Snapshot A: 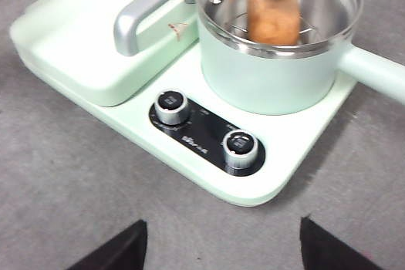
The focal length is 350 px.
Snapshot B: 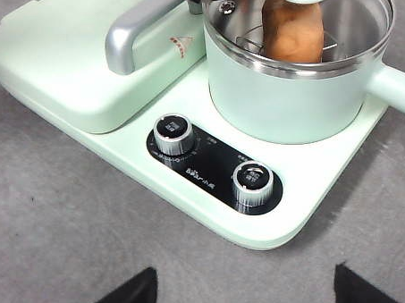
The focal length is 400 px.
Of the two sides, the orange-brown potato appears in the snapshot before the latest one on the right.
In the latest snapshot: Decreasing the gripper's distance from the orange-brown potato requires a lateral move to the right.
